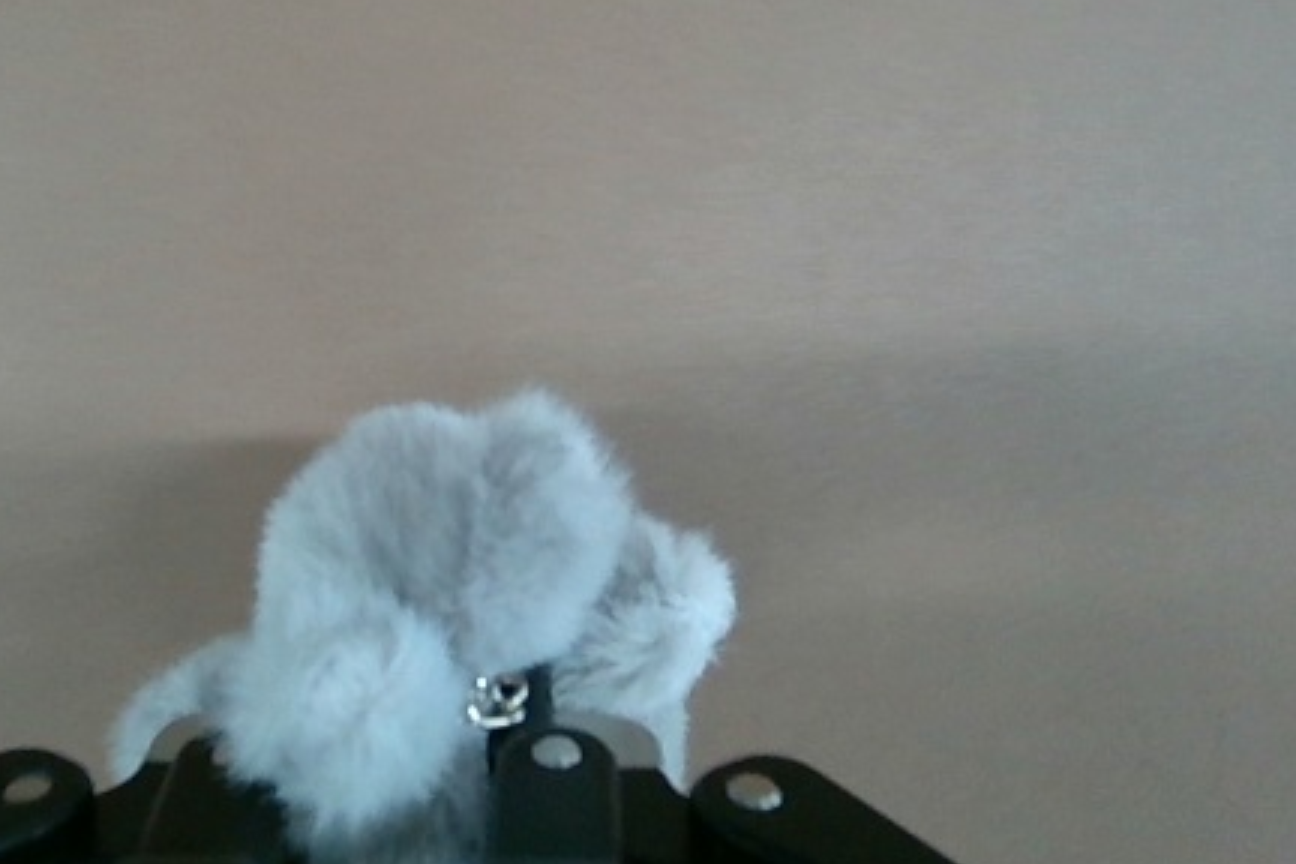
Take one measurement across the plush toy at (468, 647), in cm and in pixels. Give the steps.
Actual span ≈ 5.4 cm
Opposite edges: (286, 824), (629, 492)
Span in the image = √((629 - 286)² + (824 - 492)²) = 477 px
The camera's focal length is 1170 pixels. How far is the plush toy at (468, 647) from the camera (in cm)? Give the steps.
Depth = focal length × actual span / span in the image = 1170 × 5.4 / 477 = 13.2 cm
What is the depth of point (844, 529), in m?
0.215
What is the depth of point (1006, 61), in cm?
22.8
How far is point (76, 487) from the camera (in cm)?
19.8
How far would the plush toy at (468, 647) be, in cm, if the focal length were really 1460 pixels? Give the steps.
Depth = focal length × actual span / span in the image = 1460 × 5.4 / 477 = 16.5 cm
